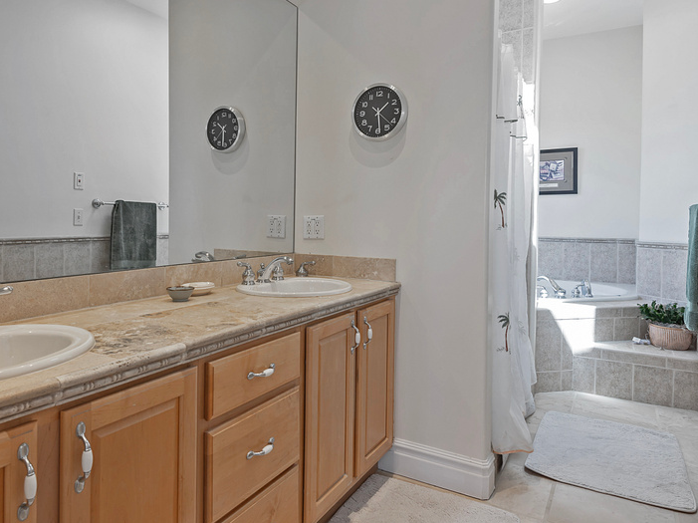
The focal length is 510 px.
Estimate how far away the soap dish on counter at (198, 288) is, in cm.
189.6
